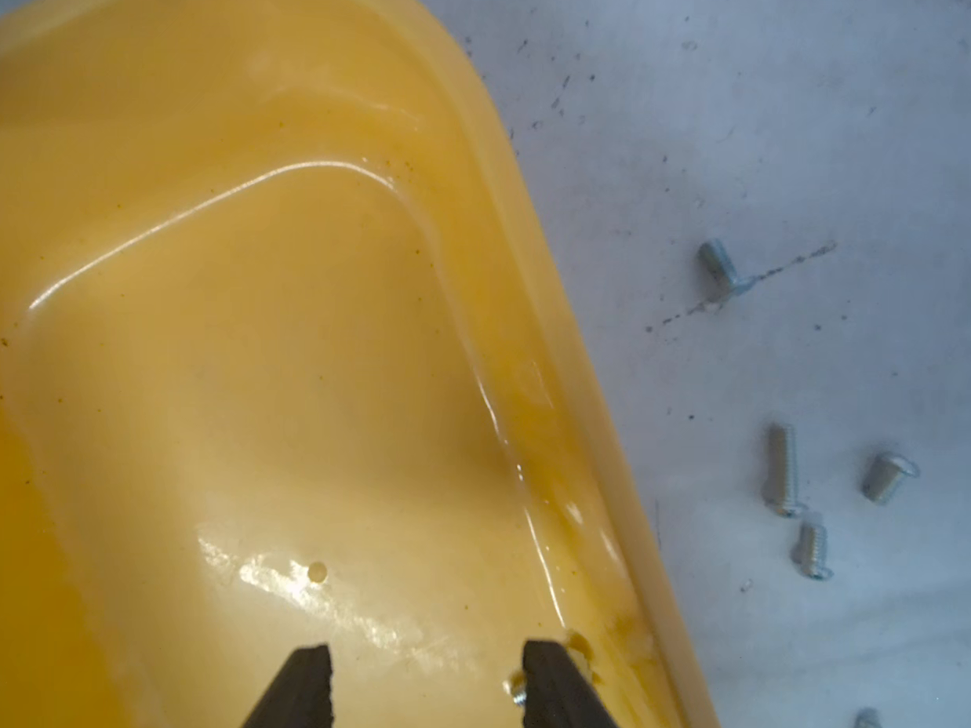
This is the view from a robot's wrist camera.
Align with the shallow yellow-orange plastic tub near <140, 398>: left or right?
Left.
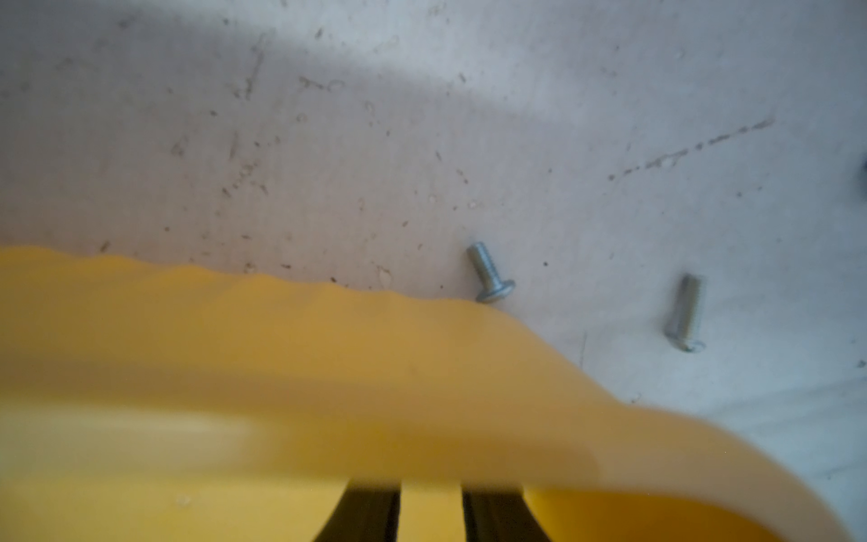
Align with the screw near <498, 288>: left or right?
Right.
